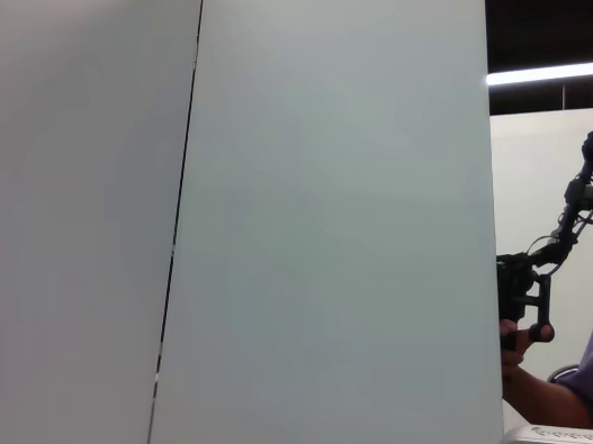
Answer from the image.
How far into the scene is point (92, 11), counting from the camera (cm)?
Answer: Point (92, 11) appears at a camera distance of 68.6 centimetres.
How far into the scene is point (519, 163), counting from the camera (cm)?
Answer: Point (519, 163) appears at a camera distance of 345.1 centimetres.
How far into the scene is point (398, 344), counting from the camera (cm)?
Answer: Point (398, 344) appears at a camera distance of 78.3 centimetres.
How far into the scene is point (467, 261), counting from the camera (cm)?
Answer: Point (467, 261) appears at a camera distance of 80.5 centimetres.
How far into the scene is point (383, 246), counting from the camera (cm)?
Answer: Point (383, 246) appears at a camera distance of 82.6 centimetres.
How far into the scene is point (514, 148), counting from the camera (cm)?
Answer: Point (514, 148) appears at a camera distance of 349.1 centimetres.
